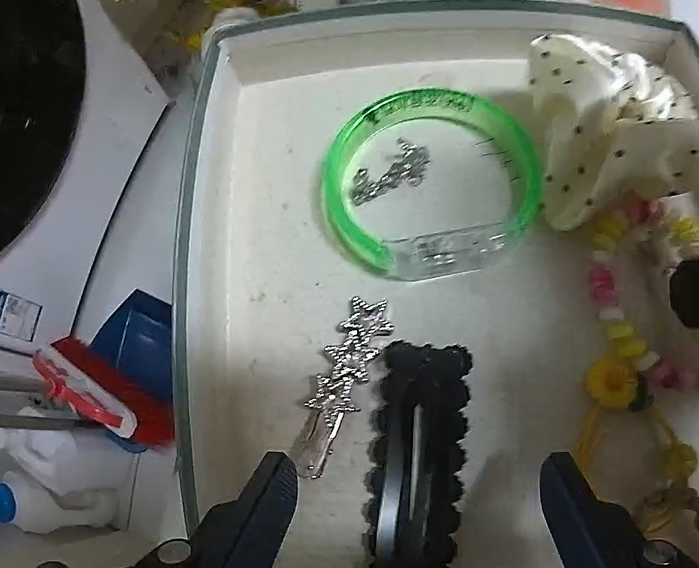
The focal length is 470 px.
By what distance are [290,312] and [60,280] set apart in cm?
76.7

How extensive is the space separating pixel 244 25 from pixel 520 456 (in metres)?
0.19

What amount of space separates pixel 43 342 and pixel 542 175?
0.85 meters

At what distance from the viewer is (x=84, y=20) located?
59.8 cm

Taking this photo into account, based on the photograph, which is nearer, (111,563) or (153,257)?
(111,563)

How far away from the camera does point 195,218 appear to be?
15.2cm

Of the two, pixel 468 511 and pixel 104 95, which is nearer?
pixel 468 511

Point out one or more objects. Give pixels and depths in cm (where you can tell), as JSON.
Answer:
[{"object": "green bangle", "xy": [352, 231]}, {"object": "shallow white tray", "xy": [262, 247], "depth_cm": 17.3}, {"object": "dotted cream scrunchie", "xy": [615, 155], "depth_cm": 12.2}, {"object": "silver star clip", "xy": [347, 374], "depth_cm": 15.1}, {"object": "black scalloped hair clip", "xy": [420, 457], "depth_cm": 13.8}]

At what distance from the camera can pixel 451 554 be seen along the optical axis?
5.00 inches

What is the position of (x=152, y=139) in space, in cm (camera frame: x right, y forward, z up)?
(-43.9, 93.0, 32.4)

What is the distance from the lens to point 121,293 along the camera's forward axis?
0.83m

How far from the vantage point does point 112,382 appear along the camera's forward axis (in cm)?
65.6

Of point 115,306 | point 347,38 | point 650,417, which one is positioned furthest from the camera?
point 115,306

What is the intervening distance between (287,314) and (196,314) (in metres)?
0.03

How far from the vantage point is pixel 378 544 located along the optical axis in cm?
13.0

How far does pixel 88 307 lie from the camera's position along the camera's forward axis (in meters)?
0.83

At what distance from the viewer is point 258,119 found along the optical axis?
7.60 inches

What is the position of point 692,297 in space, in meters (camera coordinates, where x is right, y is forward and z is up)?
(0.087, 0.096, -0.001)
